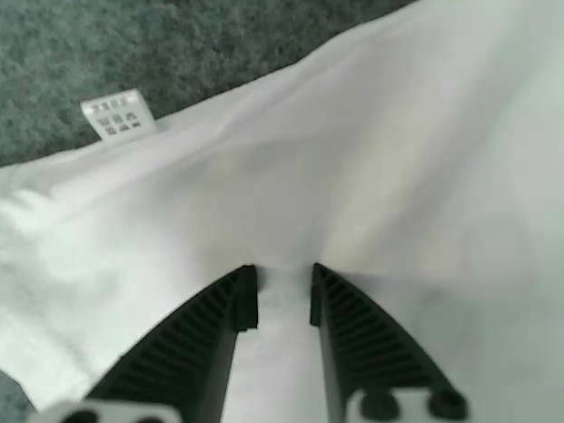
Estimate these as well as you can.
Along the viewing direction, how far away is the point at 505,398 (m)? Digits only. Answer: 0.145
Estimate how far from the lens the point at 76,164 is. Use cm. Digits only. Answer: 14.2
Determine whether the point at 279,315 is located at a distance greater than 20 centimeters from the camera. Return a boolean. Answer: False
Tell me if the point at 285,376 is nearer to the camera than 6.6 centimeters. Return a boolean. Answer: False
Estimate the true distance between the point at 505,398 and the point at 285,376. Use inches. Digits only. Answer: 3.1
